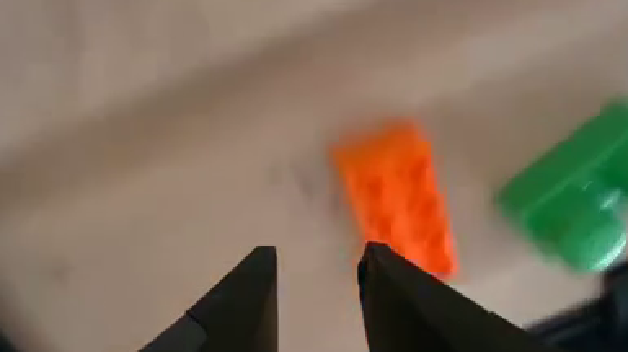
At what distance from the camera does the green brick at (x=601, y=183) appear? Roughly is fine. About 25 cm.
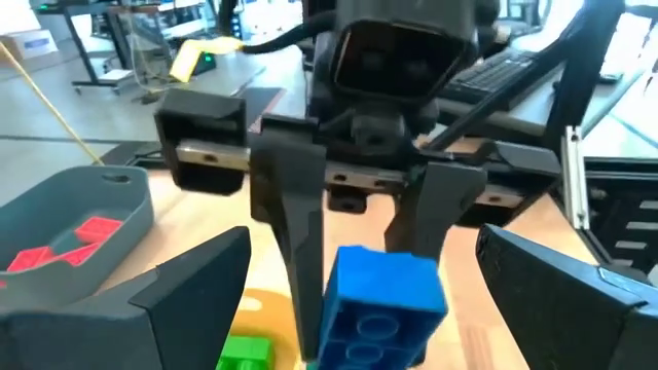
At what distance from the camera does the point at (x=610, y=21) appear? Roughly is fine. About 41 cm.
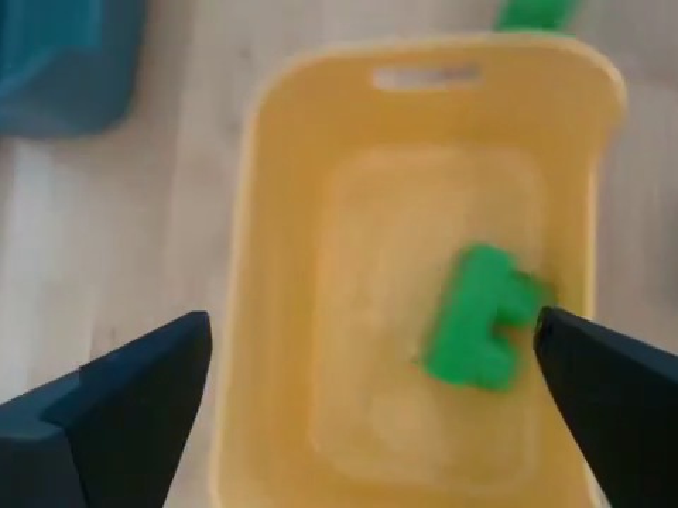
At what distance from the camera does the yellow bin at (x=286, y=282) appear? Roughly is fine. About 22 cm.
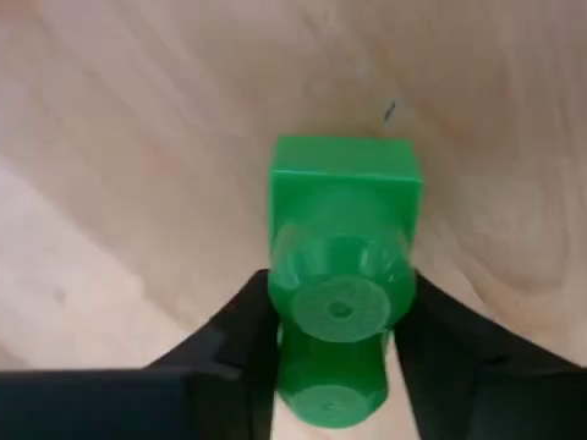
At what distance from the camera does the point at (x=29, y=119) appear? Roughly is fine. About 12 cm.
